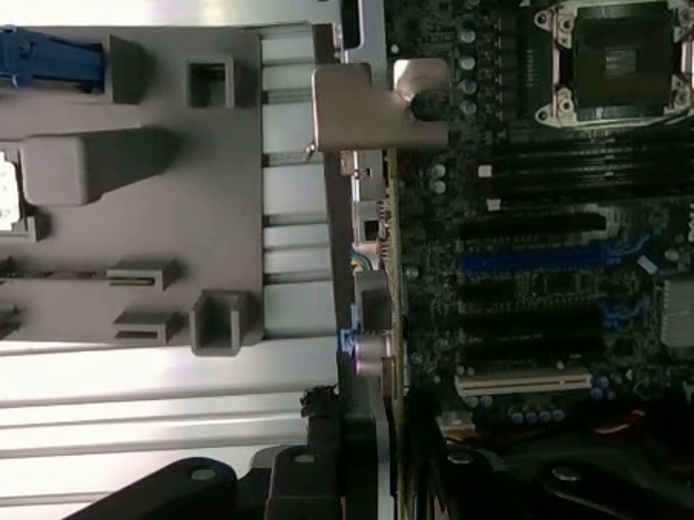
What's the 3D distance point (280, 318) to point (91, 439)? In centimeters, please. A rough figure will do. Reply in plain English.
It comes to 17 cm.

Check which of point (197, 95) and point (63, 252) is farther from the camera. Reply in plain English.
point (63, 252)

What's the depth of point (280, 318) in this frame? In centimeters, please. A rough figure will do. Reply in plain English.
It's 42 cm away.

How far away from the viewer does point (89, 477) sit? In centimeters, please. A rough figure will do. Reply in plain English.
The camera is 45 cm from point (89, 477).

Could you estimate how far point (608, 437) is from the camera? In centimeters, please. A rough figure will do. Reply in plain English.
It's 39 cm away.

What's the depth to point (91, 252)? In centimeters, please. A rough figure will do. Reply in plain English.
Point (91, 252) sits about 40 cm away.

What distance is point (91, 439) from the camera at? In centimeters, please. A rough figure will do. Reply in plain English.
The camera is 44 cm from point (91, 439).

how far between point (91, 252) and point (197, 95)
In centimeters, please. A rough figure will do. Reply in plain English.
It comes to 13 cm.

